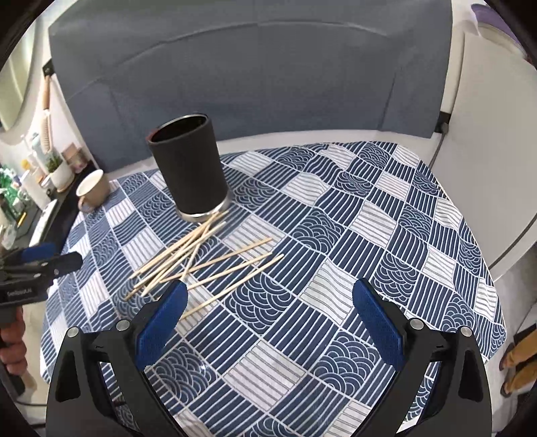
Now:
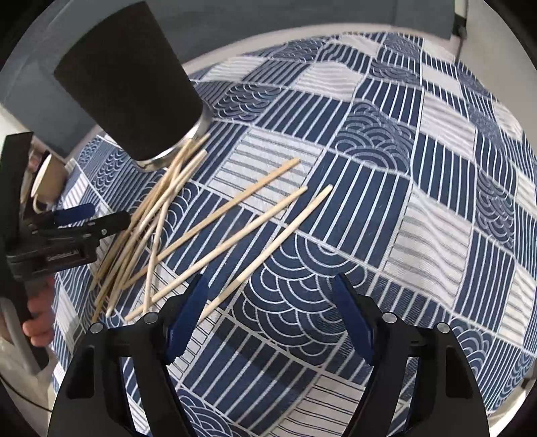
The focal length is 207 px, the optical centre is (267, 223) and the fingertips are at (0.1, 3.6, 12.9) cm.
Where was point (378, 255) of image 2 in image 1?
[299, 289]
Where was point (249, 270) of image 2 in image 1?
[236, 285]
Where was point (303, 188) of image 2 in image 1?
[270, 253]
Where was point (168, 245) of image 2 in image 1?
[196, 265]
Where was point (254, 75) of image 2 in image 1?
[262, 173]
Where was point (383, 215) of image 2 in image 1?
[306, 272]
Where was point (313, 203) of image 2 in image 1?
[273, 261]
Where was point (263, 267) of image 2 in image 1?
[243, 284]
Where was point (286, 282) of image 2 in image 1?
[252, 293]
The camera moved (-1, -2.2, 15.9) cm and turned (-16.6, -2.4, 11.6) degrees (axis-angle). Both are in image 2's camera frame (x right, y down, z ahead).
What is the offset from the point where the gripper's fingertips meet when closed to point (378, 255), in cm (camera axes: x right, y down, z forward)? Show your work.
In image 1: (299, 289)
Lens distortion: too large to triangulate
Estimated depth: about 11.9 cm
Right of the camera: about 7.2 cm
Down from the camera: about 2.0 cm
Offset = (right, down, depth) - fingertips = (7.2, 2.0, 11.9) - (0.1, 3.6, 12.9) = (7.1, -1.6, -1.0) cm
If I closed now, would that point be between the fingertips? no
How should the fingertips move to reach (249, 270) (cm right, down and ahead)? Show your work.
In image 1: (236, 285)
Lens distortion: too large to triangulate
Estimated depth: about 13.4 cm
Right of the camera = (x - centre x) * depth / focal length = (249 - 267) * 13.4 / 207 = -1.2 cm
Down from the camera = (y - centre y) * depth / focal length = (270 - 223) * 13.4 / 207 = 3.0 cm
Offset = (right, down, depth) - fingertips = (-1.2, 3.0, 13.4) - (0.1, 3.6, 12.9) = (-1.3, -0.6, 0.5) cm
If I closed now, would that point be between the fingertips? maybe
